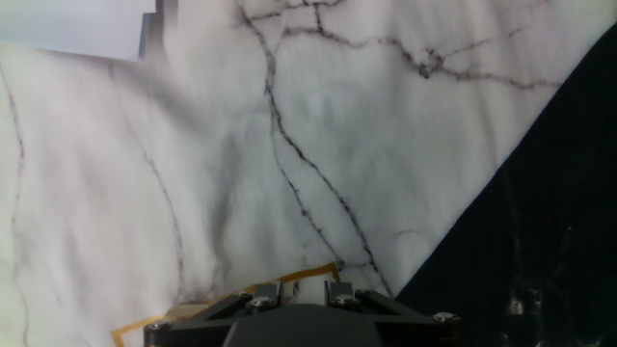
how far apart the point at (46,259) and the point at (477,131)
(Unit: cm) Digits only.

32

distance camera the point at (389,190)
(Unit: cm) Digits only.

31

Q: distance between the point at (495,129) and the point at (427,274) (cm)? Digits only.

11

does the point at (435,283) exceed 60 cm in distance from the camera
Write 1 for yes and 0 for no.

0

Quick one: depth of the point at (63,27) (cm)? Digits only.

28

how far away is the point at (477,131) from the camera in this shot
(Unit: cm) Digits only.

31

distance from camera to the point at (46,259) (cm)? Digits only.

31

